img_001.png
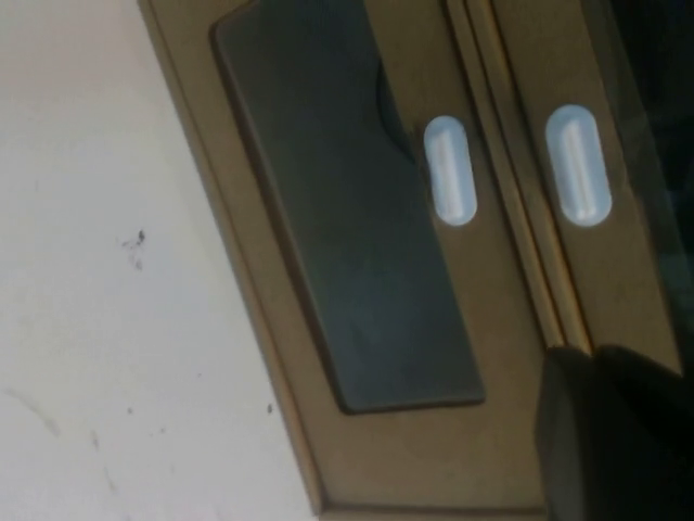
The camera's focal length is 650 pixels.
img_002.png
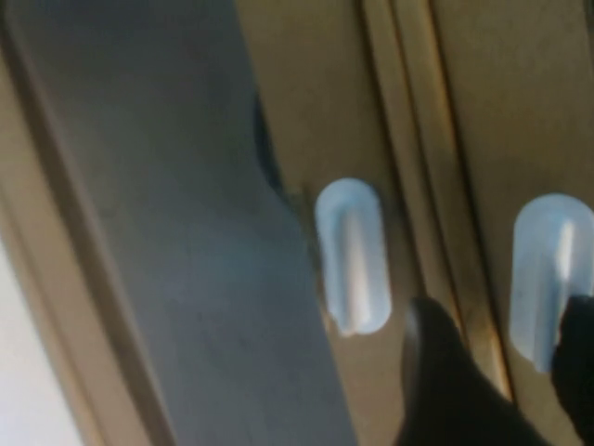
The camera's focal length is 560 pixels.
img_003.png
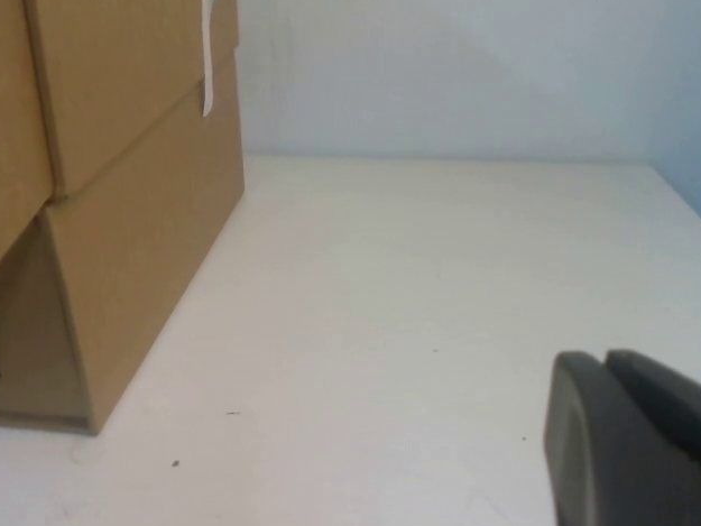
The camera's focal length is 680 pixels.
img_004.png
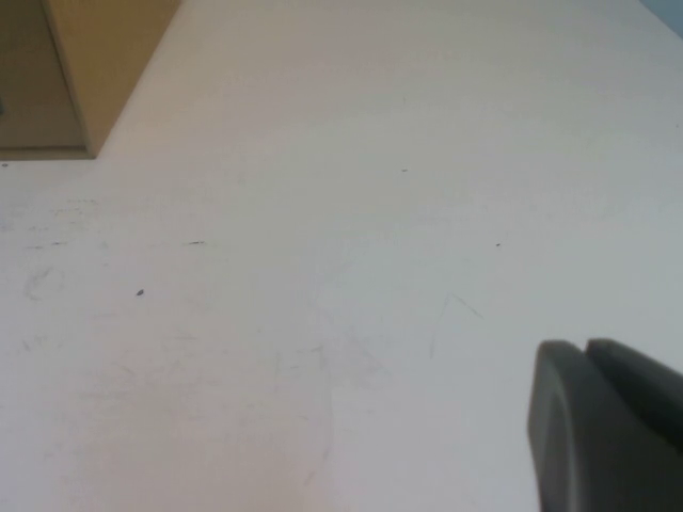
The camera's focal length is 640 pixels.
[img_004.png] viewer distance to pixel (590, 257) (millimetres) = 349
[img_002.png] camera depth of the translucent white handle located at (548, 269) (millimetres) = 112
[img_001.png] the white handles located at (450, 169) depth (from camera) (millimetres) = 234
